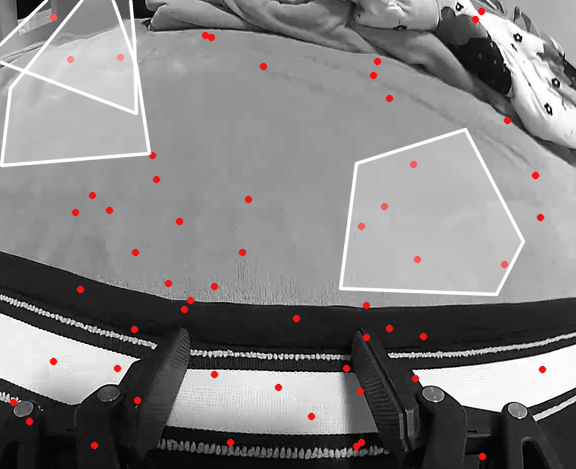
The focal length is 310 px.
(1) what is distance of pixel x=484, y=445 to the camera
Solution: 5.8 centimeters
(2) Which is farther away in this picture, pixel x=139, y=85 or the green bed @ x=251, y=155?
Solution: pixel x=139, y=85
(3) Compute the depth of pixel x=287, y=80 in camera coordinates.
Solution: 32.0 centimeters
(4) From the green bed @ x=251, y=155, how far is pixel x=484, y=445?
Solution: 20.1 centimeters
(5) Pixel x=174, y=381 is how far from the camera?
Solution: 8.9 centimeters
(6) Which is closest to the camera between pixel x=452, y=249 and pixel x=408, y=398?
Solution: pixel x=408, y=398
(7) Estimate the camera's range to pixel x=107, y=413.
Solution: 5.9 centimeters
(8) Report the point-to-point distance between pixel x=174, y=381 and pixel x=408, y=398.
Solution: 7.3 centimeters
